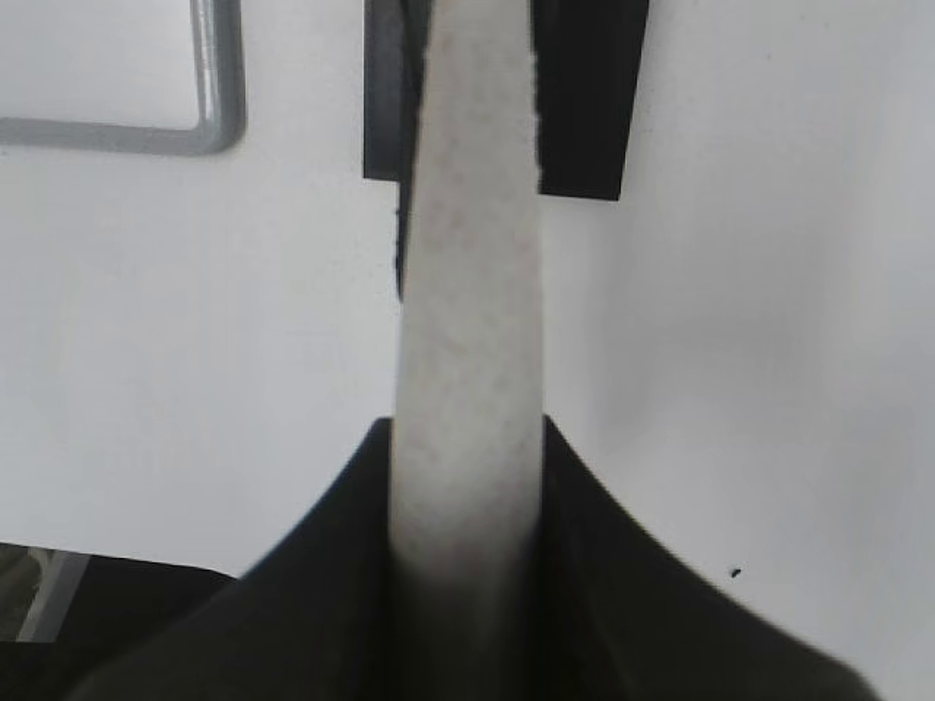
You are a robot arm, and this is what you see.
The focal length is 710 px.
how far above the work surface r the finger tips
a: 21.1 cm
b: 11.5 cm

b

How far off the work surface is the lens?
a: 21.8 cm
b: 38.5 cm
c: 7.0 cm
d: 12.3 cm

a

